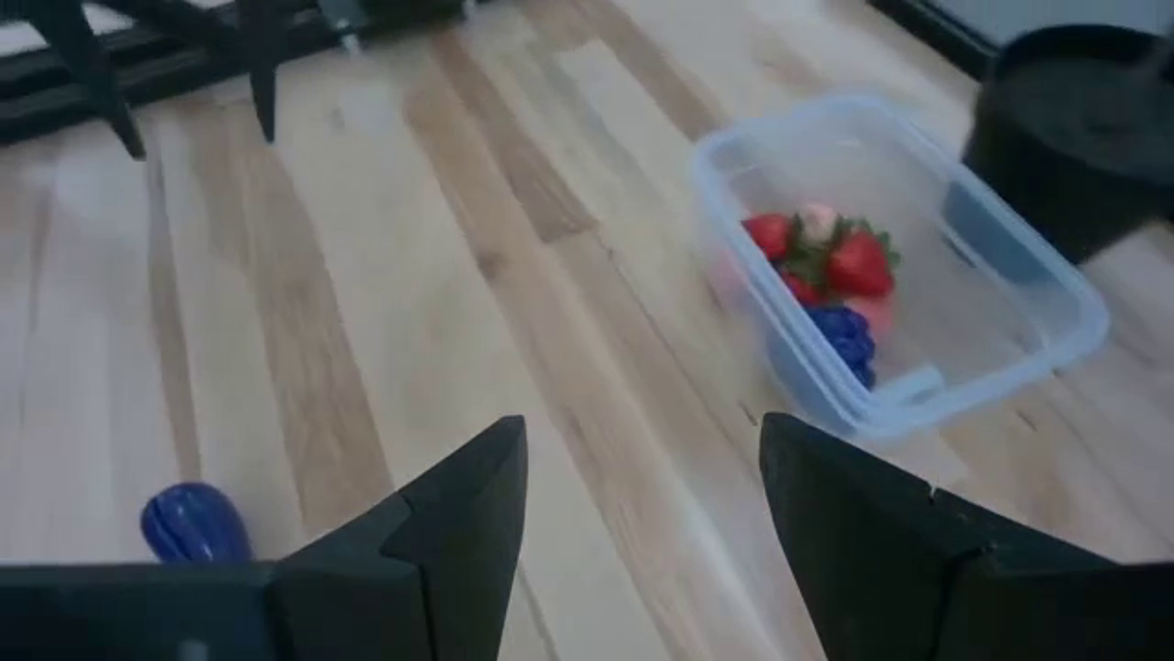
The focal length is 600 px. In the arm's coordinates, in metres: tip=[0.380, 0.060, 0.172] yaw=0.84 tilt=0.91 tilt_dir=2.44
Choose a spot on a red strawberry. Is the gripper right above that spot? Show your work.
Red strawberry: pixel (767, 226)
Where the gripper would land: (625, 596)
Offset right in the picture: about 0.085 m
Offset up in the picture: about 0.190 m
Picture right, in the arm's axes = (cos(yaw), sin(yaw)) = (cos(0.84), sin(0.84)) = (0.667, 0.745)
Picture up, in the arm's axes = (-sin(yaw), cos(yaw)) = (-0.745, 0.667)
Move = offset right * picture right + offset up * picture up = 0.085 * (0.667, 0.745) + 0.190 * (-0.745, 0.667) = (-0.085, 0.190) m
New position = tip + move = (0.380, 0.060) + (-0.085, 0.190) = (0.295, 0.250) m
Length of the move = sqrt((-0.085)^2 + 0.190^2) = 0.208 m
Lined up (within 0.02 m)? 0.208 >= 0.02, so no
